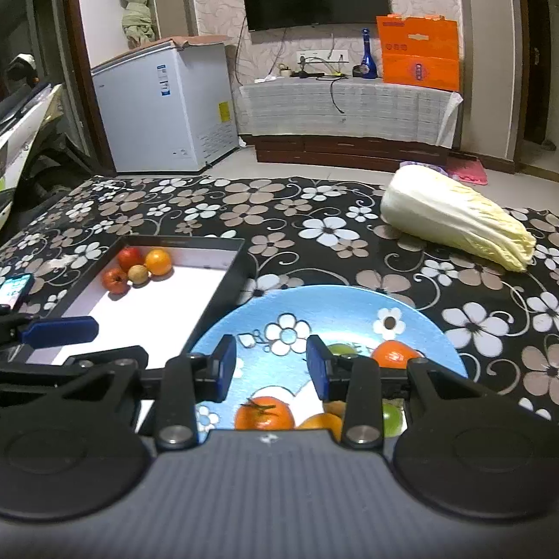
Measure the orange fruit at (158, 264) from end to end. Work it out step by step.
Real size: about 3.1 cm
Edges: (158, 248), (158, 275)
Size in pixels = 275 - 248 = 27 px
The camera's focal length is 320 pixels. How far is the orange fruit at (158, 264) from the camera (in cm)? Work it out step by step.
Depth = focal length * real size / size in pixels = 320 * 3.1 / 27 = 36.7 cm
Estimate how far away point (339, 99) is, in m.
1.501
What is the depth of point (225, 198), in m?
0.526
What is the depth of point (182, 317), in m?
0.311
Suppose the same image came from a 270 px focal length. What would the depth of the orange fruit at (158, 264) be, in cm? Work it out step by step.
Depth = focal length * real size / size in pixels = 270 * 3.1 / 27 = 31.0 cm
